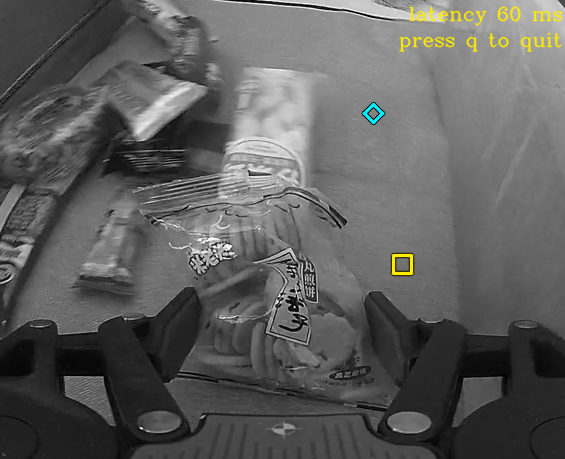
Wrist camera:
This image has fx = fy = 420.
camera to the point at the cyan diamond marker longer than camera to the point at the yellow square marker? yes
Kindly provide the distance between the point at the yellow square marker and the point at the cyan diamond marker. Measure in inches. roughly 4.4 in
